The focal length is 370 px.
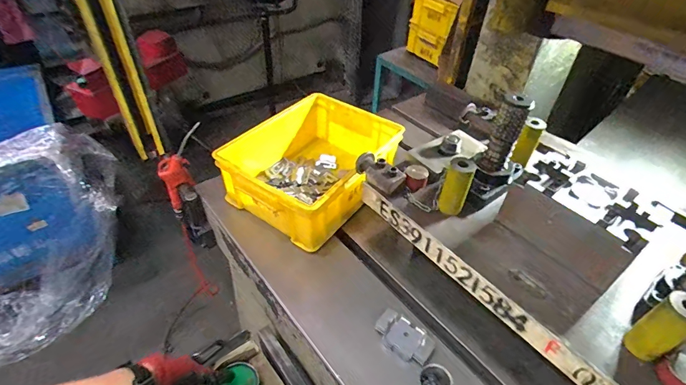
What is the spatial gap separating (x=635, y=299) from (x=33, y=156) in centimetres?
188.1

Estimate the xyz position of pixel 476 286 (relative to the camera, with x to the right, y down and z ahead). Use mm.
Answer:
(198, 140, 556)

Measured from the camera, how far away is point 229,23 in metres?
2.22

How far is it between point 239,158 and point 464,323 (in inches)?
20.74

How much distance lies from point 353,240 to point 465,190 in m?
0.27

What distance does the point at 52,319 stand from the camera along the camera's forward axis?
1689 mm

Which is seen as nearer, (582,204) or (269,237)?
(582,204)

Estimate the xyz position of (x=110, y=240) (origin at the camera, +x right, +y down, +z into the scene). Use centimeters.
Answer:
(-111.8, 23.0, 180.3)

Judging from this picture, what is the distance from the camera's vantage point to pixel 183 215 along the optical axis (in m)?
0.91

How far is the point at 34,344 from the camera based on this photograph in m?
1.65

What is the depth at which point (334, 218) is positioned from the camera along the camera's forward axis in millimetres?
750

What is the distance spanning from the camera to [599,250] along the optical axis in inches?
20.05

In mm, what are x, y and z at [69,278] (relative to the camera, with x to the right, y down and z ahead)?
(-1230, 388, 1685)

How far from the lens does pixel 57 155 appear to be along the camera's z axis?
4.828 feet

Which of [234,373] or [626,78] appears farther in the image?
[626,78]

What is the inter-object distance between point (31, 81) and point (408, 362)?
2686 millimetres

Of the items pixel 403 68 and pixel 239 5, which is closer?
pixel 403 68

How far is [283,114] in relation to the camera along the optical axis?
884 mm

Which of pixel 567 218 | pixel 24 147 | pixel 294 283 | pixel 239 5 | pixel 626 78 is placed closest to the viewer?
pixel 567 218

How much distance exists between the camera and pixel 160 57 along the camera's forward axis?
1888mm

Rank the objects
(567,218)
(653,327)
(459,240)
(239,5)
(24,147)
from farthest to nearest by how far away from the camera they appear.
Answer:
(239,5) > (24,147) > (459,240) > (567,218) > (653,327)

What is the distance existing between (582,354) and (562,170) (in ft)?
0.83

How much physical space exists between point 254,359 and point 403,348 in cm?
29.5
